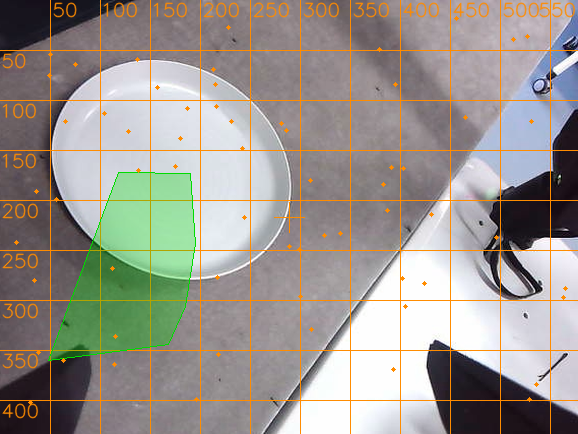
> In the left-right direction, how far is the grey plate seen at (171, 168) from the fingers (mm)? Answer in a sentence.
The TCP must translate sideways to align with the grey plate seen at (171, 168), by 72 mm to the left.
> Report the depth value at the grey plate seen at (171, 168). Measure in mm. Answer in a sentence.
Measured from the camera, the grey plate seen at (171, 168) is 373 mm away.
